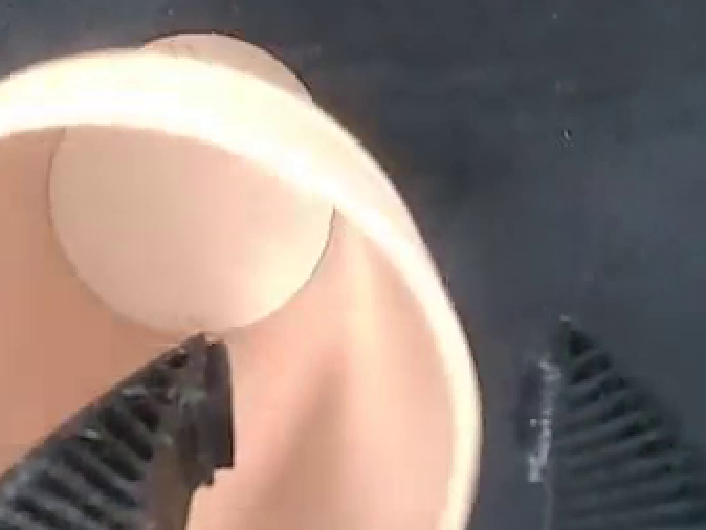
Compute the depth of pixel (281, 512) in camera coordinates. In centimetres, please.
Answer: 14 centimetres
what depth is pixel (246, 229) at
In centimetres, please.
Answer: 18 centimetres
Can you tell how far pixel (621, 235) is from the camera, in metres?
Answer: 0.20 metres
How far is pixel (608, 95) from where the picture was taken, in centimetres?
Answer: 19 centimetres
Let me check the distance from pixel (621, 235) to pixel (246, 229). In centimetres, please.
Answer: 8 centimetres
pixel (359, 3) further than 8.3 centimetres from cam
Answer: yes
